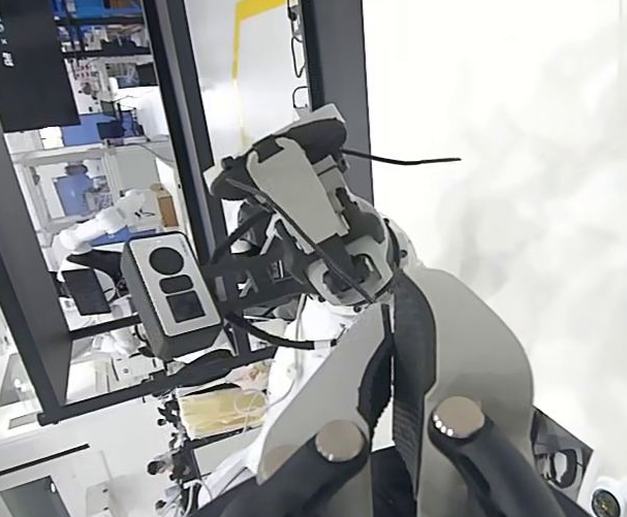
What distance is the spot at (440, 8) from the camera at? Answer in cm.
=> 41.7 cm
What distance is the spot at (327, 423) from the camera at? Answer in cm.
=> 8.6 cm
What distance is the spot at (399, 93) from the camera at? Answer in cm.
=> 51.4 cm
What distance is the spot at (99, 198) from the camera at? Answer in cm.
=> 374.7 cm
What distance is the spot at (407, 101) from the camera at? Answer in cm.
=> 50.2 cm
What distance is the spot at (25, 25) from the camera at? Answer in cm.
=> 314.3 cm
